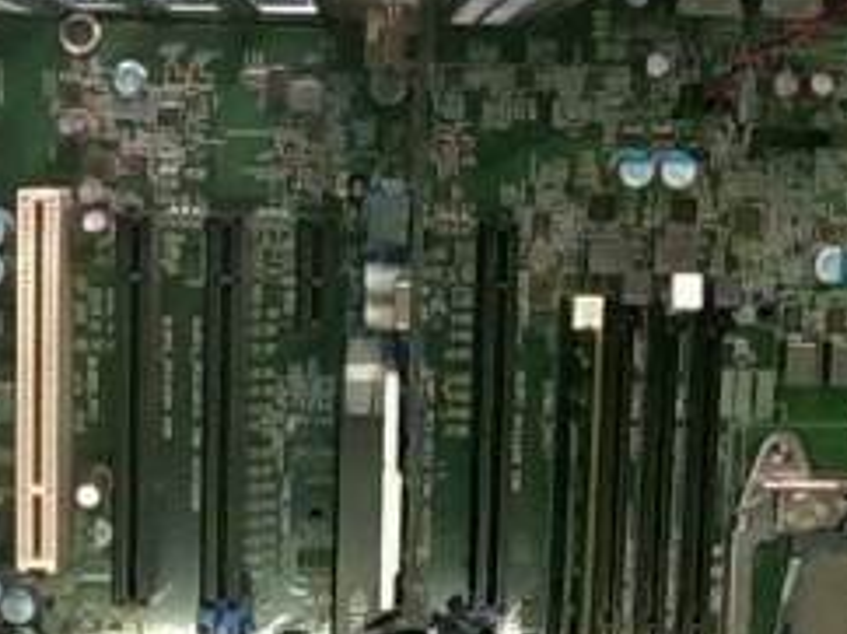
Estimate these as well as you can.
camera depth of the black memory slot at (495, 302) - 31.4 cm
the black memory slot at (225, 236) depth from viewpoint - 31.3 cm
